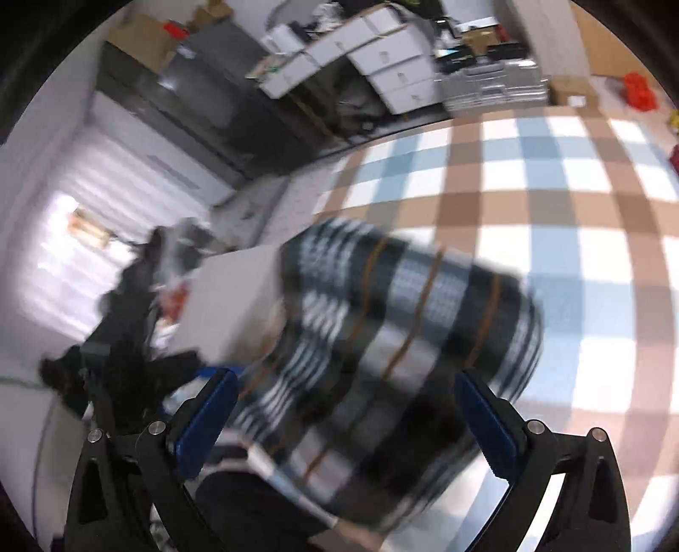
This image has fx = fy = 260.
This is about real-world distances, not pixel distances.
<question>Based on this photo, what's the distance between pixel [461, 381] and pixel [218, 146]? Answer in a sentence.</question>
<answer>Measured point to point, pixel [461, 381] and pixel [218, 146] are 230.7 cm apart.</answer>
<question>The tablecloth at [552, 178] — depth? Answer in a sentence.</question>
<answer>The camera's distance to the tablecloth at [552, 178] comes out to 22.2 cm.</answer>
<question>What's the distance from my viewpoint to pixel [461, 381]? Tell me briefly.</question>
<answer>Pixel [461, 381] appears at a camera distance of 10.1 cm.</answer>
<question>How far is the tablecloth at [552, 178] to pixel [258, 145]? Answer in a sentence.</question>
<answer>The straight-line distance between the tablecloth at [552, 178] and pixel [258, 145] is 179.8 cm.</answer>
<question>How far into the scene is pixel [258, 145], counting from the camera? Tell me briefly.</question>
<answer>The distance from the camera to pixel [258, 145] is 153.3 cm.</answer>
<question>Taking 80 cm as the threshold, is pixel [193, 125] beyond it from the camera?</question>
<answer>yes</answer>
